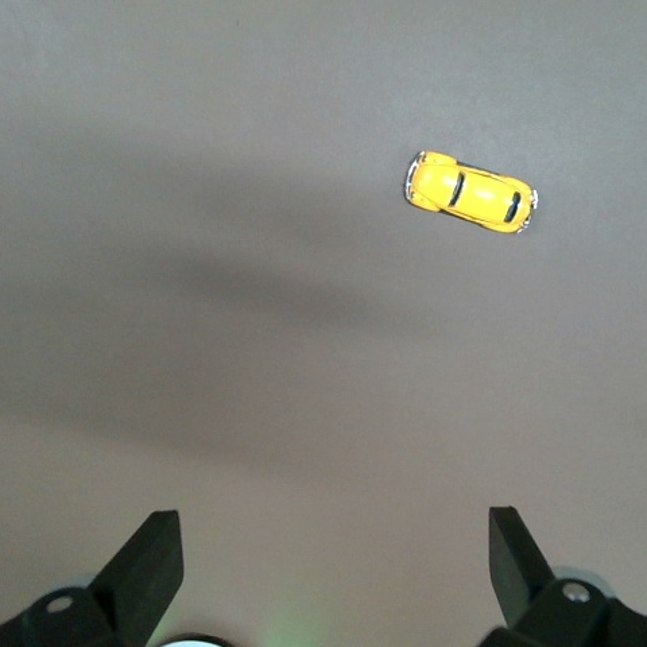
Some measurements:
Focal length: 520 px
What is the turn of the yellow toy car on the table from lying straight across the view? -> 16 deg.
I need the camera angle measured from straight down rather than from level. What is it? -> 19 deg.
